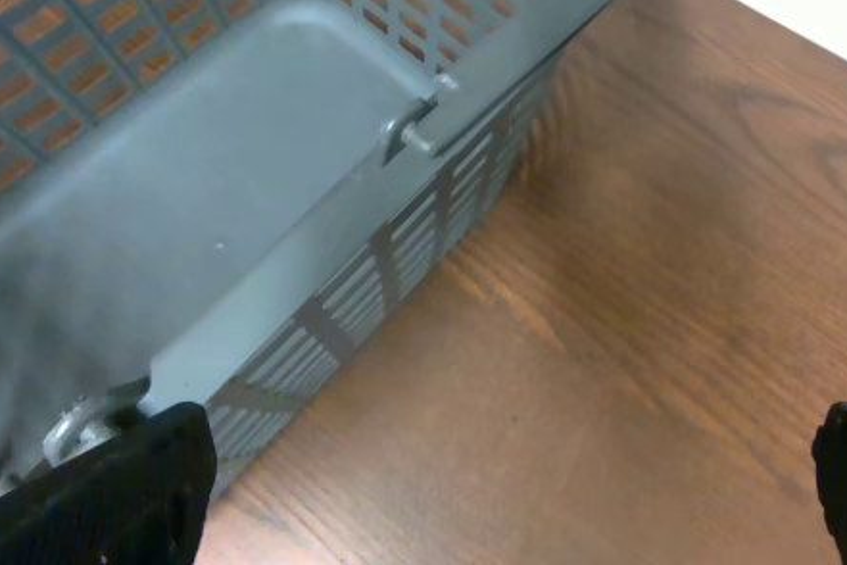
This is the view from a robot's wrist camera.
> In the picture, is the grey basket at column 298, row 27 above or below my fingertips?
above
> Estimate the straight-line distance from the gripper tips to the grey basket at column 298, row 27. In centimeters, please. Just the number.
44.5
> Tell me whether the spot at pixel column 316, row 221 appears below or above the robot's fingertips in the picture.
above
